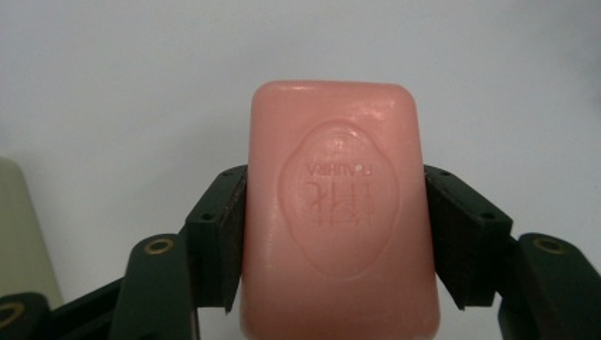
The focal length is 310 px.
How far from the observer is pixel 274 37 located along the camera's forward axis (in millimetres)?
207

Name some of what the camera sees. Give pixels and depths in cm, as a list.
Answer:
- pink soap (336, 213): 7.9 cm

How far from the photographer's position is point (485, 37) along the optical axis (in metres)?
0.217

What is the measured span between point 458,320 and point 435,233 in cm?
9.4

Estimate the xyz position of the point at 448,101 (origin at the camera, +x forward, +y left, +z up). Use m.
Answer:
(0.195, -0.094, 0.044)

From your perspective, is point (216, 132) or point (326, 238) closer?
point (326, 238)

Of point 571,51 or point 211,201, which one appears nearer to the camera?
point 211,201

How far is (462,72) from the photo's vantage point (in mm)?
204

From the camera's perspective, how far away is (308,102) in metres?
0.087

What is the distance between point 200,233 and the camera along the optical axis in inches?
2.64

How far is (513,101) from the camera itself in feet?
0.647

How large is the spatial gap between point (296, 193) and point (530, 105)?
0.640ft

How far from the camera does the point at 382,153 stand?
84 mm

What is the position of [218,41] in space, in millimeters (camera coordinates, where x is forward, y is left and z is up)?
(203, 54, 85)

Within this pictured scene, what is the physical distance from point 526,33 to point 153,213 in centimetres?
27.6

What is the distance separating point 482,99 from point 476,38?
0.172 ft

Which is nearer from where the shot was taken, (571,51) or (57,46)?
(57,46)

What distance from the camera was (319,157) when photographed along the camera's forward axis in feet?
0.271
